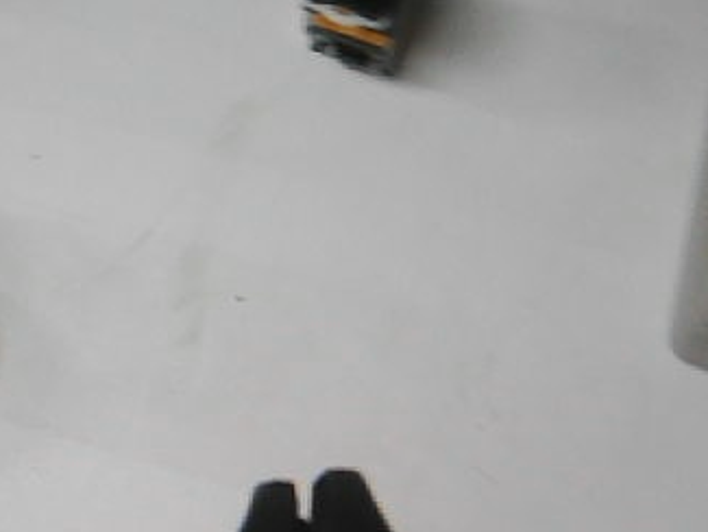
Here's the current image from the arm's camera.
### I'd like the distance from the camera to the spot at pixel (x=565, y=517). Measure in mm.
305

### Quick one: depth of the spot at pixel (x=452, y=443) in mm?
311

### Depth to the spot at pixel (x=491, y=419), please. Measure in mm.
313

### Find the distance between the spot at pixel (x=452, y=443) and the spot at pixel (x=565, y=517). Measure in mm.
37

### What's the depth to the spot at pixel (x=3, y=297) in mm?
322

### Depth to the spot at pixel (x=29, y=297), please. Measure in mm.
323

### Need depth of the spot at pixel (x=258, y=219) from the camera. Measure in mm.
331

